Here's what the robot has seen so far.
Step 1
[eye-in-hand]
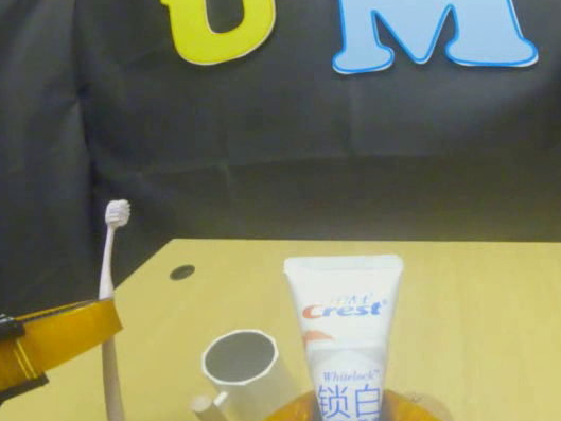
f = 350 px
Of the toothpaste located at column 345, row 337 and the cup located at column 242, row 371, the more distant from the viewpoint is the cup.
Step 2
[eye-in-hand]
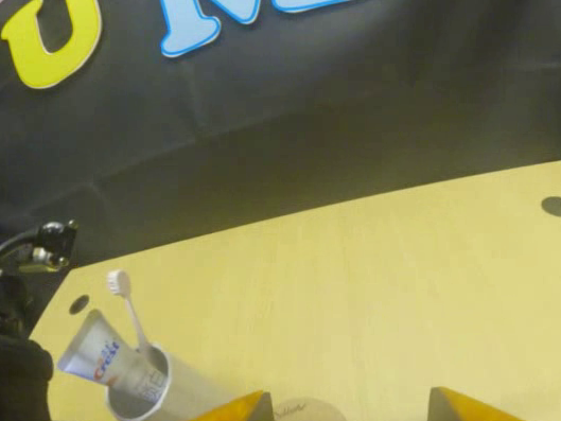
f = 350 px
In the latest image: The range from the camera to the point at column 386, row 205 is 0.53 m.
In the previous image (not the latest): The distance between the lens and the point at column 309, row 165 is 0.69 m.
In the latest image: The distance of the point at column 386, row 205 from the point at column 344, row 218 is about 0.07 m.
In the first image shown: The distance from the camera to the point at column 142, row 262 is 1.05 m.
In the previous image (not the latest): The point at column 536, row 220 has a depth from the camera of 0.50 m.
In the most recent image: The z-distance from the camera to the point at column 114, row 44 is 0.52 m.
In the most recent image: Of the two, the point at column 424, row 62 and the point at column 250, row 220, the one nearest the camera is the point at column 424, row 62.
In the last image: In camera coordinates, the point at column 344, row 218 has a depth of 0.54 m.
